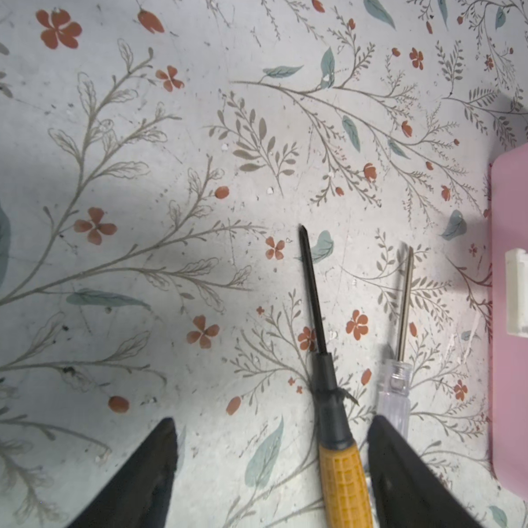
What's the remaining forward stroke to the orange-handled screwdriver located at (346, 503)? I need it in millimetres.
18 millimetres
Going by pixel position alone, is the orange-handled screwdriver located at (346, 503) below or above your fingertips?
below
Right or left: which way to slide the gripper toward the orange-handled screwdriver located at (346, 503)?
right
